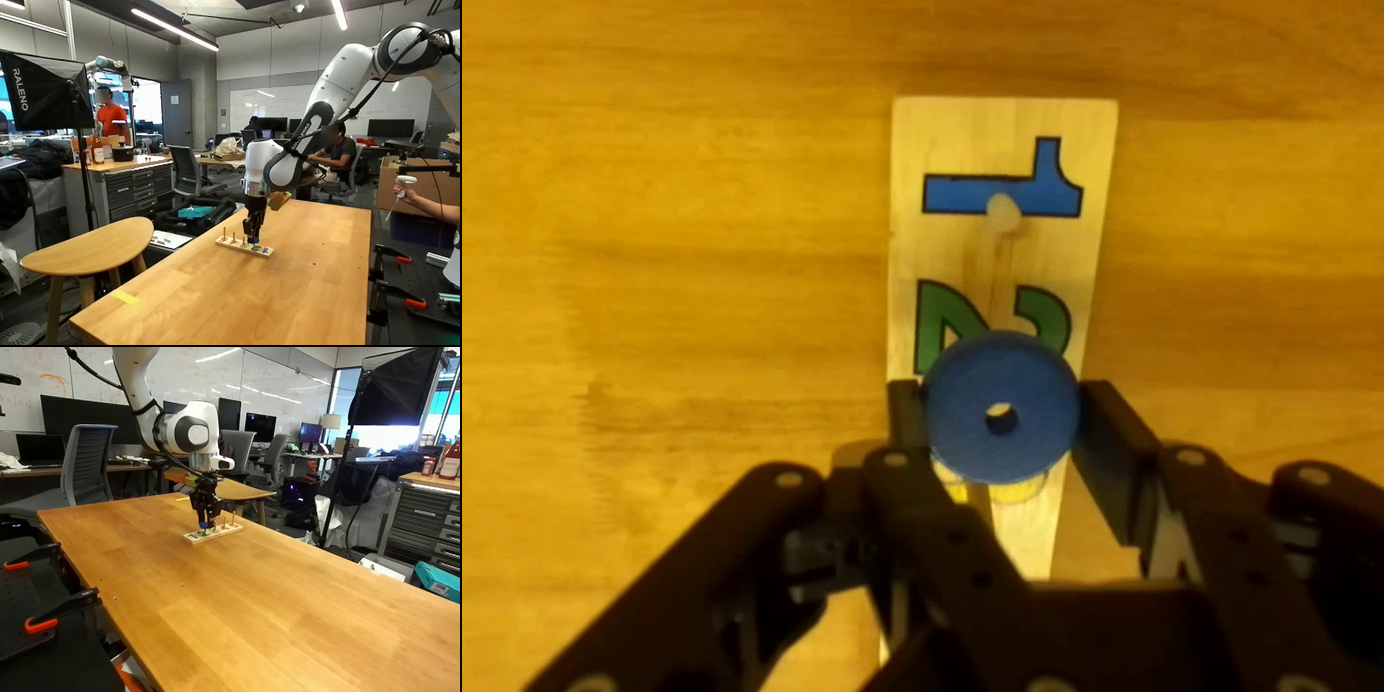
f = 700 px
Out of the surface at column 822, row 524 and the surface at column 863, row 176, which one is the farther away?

surface at column 863, row 176

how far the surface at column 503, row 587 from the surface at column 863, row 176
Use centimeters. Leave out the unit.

19.0

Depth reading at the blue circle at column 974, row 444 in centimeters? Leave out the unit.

16.4

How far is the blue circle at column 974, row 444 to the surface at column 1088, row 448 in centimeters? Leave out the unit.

2.6

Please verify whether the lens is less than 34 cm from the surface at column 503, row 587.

Yes.

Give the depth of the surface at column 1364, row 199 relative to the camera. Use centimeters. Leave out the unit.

18.7

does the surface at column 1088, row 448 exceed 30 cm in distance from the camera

No.

